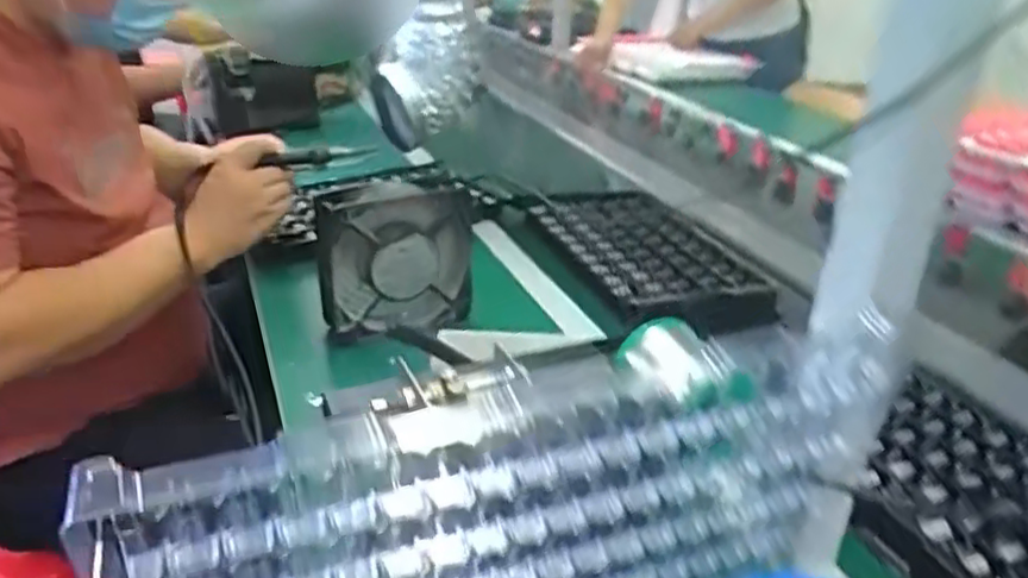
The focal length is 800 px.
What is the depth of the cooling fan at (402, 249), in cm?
81.4
